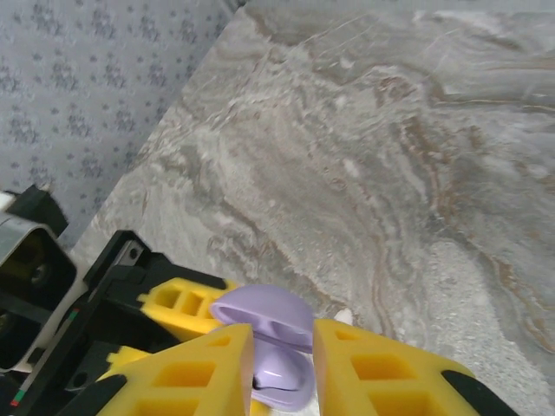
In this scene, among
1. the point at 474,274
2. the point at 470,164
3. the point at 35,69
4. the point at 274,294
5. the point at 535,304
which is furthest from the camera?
the point at 35,69

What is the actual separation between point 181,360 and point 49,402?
10.5 centimetres

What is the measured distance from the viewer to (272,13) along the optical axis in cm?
64.2

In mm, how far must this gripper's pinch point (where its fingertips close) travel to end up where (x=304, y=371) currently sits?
44

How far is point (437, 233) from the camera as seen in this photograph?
0.34 m

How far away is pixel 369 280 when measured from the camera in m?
0.36

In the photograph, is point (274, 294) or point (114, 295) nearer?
point (274, 294)

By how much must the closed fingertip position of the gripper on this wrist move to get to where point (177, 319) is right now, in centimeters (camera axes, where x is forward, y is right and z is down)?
(5.4, -4.5, 1.3)

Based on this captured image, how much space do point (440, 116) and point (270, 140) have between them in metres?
0.23

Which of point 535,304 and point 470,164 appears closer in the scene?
point 535,304

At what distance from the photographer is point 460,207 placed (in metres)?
0.34

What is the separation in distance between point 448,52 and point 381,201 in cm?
21.4

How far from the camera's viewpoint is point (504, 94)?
366mm

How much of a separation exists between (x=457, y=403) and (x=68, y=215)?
0.77 meters

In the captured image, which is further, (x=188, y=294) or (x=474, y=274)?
(x=474, y=274)

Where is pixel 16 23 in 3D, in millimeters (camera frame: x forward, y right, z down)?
(517, -404, -284)

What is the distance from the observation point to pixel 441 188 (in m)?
0.36

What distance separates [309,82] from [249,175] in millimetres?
171

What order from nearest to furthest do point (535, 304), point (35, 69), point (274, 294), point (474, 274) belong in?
point (274, 294), point (535, 304), point (474, 274), point (35, 69)

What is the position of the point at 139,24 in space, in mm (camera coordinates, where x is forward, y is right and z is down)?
(641, -266, -351)

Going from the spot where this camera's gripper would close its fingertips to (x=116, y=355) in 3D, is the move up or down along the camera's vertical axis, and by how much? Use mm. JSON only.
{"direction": "down", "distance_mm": 25}

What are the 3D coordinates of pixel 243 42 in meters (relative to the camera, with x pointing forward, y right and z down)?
(0.650, -0.068, -0.320)

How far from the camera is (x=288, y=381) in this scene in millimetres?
121

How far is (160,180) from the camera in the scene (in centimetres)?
60.0

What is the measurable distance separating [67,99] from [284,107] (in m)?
0.40

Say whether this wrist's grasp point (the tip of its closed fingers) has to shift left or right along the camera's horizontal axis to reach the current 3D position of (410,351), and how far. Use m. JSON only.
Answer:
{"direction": "right", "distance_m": 0.027}

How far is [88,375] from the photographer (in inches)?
5.30
